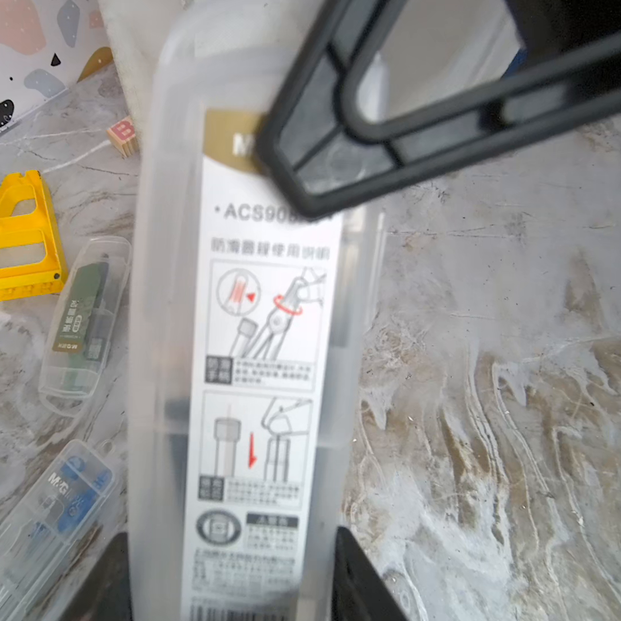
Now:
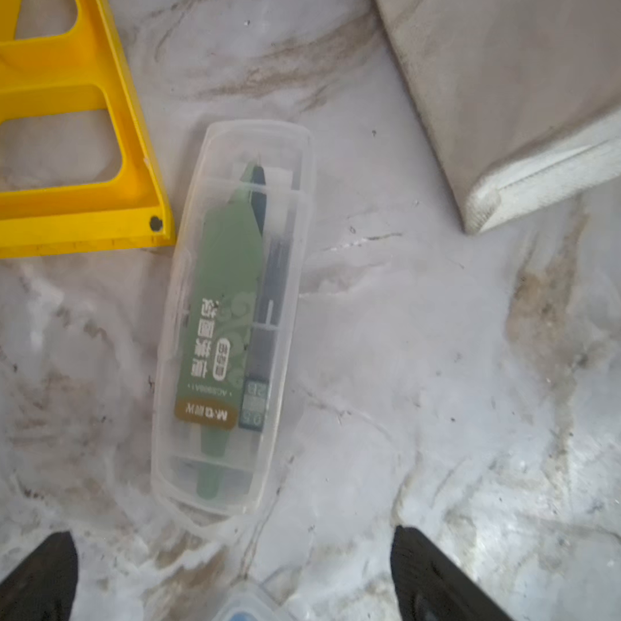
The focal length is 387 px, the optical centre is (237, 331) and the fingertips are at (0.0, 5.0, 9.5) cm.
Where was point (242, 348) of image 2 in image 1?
[87, 318]
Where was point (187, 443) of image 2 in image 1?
[56, 363]
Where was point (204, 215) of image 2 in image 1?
[78, 269]
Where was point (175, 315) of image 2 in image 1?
[59, 310]
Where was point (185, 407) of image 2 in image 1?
[57, 345]
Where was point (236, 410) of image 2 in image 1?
[83, 347]
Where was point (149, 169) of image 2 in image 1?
[57, 258]
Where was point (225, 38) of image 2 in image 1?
[100, 214]
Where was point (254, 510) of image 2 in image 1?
[91, 399]
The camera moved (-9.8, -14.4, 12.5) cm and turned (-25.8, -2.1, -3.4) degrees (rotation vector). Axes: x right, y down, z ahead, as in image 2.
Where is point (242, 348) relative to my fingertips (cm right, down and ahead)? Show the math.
Same point in image 1: (87, 318)
Lens distortion: small
Without the rotation = (87, 318) rotated by (25.8, 2.1, 3.4) degrees = (91, 119)
Disparity in y = 119 - 348 = -229 px
Pixels from centre = 119 - 331 = -212 px
Depth = (focal length · move down - pixels from centre · move ahead) / disparity = (387 · (-14.4) - (-212) · 12.5) / (-229) = (-5572.8 - (-2650)) / (-229) = -2922.8 / (-229) = 12.8 cm
Right of the camera = (x - centre x) · depth / focal length = (242 - 237) · 12.8 / 387 = 0.2 cm
Down from the camera = (y - centre y) · depth / focal length = (348 - 331) · 12.8 / 387 = 0.6 cm
From the fingertips = (right, down, depth) - fingertips = (0.2, 0.6, 12.8) - (0.0, 5.0, 9.5) = (0.2, -4.4, 3.3) cm
Between the fingers? no
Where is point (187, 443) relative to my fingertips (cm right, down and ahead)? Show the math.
Same point in image 1: (56, 363)
Lens distortion: small
Without the rotation = (56, 363) rotated by (25.8, 2.1, 3.4) degrees = (64, 171)
Disparity in y = 171 - 443 = -272 px
Pixels from centre = 171 - 331 = -160 px
Depth = (focal length · move down - pixels from centre · move ahead) / disparity = (387 · (-14.4) - (-160) · 12.5) / (-272) = (-5572.8 - (-2000)) / (-272) = -3572.8 / (-272) = 13.1 cm
Right of the camera ≈ -1.7 cm
Down from the camera ≈ 3.5 cm
From the fingertips = (right, down, depth) - fingertips = (-1.7, 3.5, 13.1) - (0.0, 5.0, 9.5) = (-1.7, -1.5, 3.6) cm
Between the fingers? no
